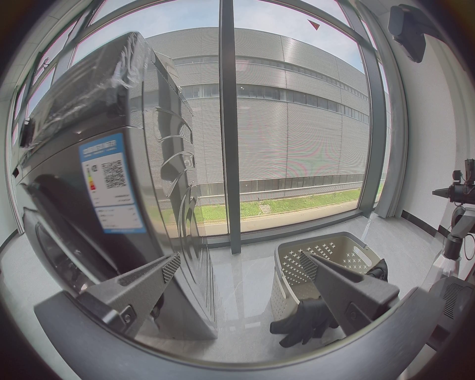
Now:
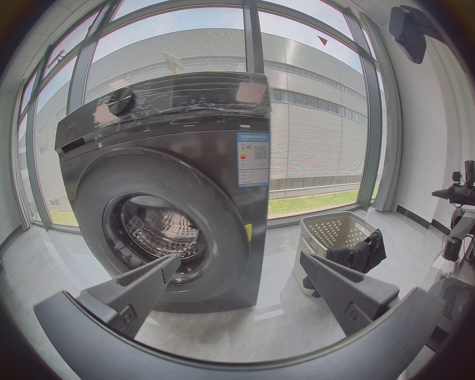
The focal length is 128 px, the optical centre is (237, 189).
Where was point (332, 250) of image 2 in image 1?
[305, 307]
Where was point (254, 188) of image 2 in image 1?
[126, 235]
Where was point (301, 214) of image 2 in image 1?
[292, 223]
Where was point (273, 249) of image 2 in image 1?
[252, 269]
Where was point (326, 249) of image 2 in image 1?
[297, 303]
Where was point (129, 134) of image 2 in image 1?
out of view
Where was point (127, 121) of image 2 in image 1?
out of view
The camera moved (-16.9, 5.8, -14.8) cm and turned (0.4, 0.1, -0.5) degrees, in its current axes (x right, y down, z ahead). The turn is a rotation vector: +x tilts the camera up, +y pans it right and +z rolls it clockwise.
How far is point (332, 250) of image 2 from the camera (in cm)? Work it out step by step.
Same point in image 1: (305, 307)
Lens distortion: too large to triangulate
Depth ≈ 34.5 cm
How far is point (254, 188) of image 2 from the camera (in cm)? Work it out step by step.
Same point in image 1: (126, 235)
Lens distortion: too large to triangulate
Depth ≈ 26.7 cm
